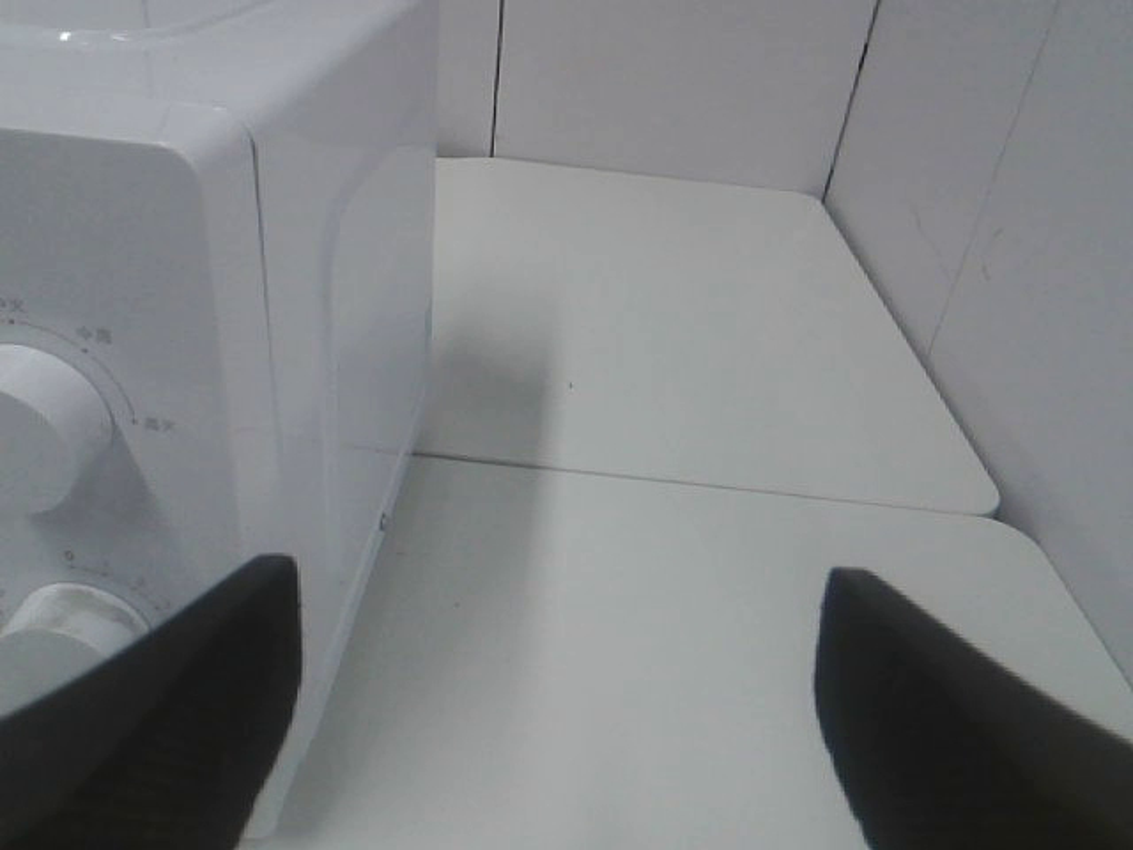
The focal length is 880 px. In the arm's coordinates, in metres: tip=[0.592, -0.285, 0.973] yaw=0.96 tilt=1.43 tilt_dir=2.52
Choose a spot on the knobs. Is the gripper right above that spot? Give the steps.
Knobs: pixel (43, 425)
Going straight down, the gripper lands: below the image
Offset right in the image ≈ -0.111 m
Offset up in the image ≈ 0.080 m
Image right, in the arm's axes = (cos(yaw), sin(yaw)) = (cos(0.96), sin(0.96)) = (0.574, 0.819)
Image up, in the arm's axes = (-sin(yaw), cos(yaw)) = (-0.819, 0.574)
Move = offset right × image right + offset up × image up = -0.111 × (0.574, 0.819) + 0.080 × (-0.819, 0.574) = (-0.129, -0.045) m
New position = tip + move = (0.592, -0.285) + (-0.129, -0.045) = (0.463, -0.330) m
Distance to move = √((-0.129)² + (-0.045)²) = 0.137 m
Lined up (within 0.02 m)? 0.137 ≥ 0.02, so no
